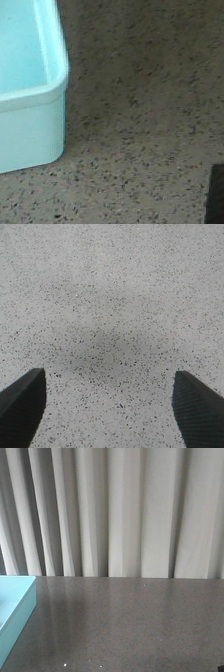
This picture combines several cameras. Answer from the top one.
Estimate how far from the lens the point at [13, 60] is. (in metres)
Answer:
It's about 0.378 metres away.
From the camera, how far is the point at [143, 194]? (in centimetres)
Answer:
About 32.6 centimetres.
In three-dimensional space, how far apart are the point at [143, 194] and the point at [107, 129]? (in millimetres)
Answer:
Around 53 millimetres.
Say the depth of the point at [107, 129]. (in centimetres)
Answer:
35.0 centimetres, roughly.
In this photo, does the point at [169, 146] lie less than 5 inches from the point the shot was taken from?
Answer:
No
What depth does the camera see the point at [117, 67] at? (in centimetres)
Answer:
Close to 37.7 centimetres.
